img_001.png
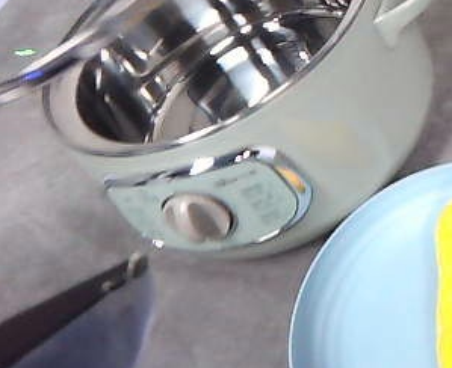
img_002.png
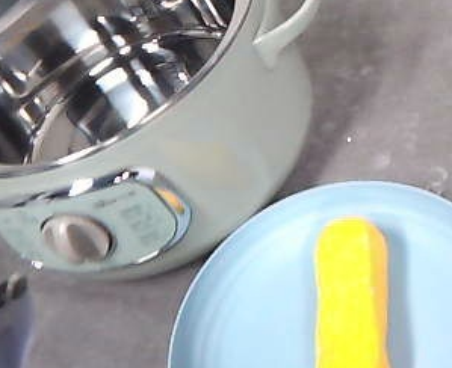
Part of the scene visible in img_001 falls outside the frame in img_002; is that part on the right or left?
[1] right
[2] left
[2]
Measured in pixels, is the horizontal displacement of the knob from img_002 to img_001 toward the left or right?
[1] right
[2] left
[1]
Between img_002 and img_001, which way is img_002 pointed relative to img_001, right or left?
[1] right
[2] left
[1]
